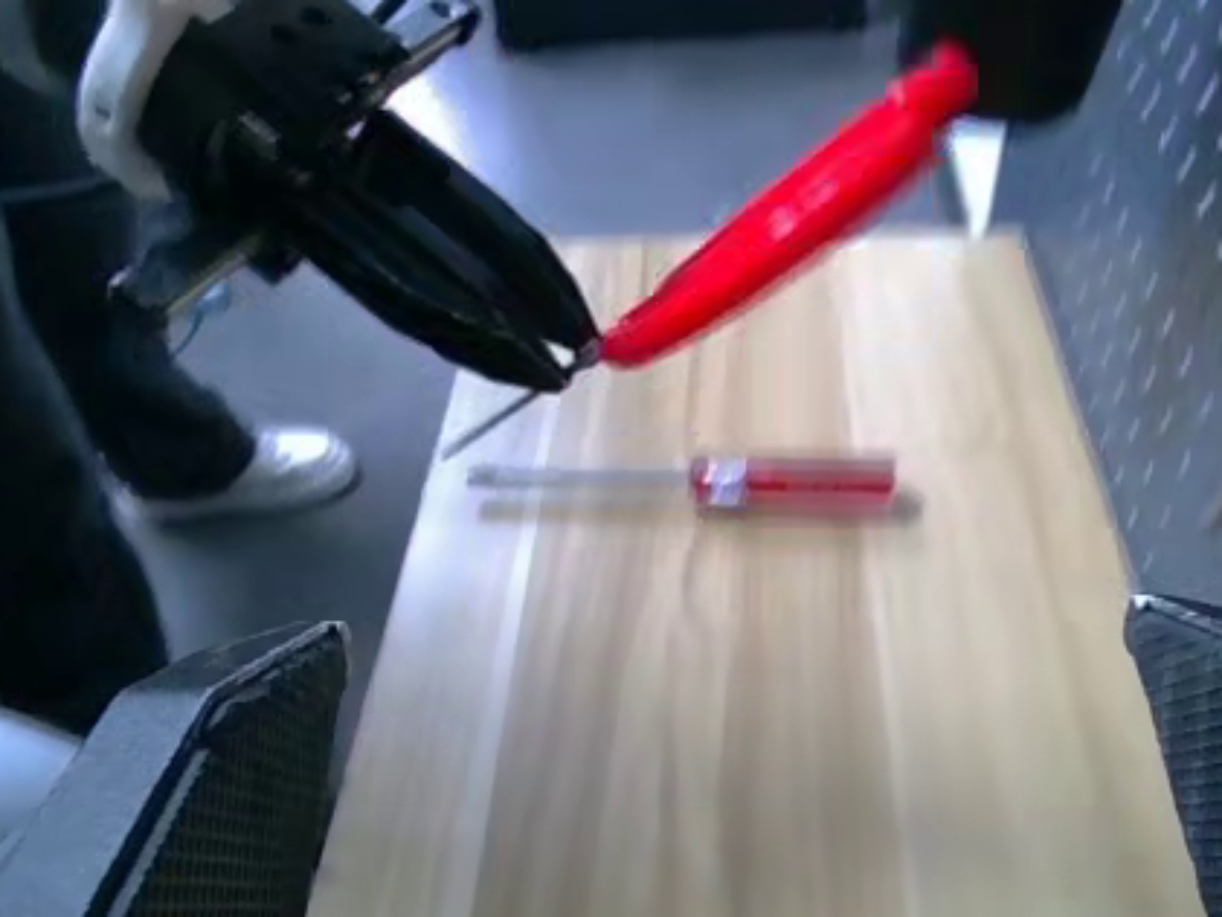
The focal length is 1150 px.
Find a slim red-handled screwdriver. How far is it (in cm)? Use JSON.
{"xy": [811, 486], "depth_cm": 47.8}
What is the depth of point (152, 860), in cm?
6.5
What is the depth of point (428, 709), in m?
0.42
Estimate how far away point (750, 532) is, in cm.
46.9
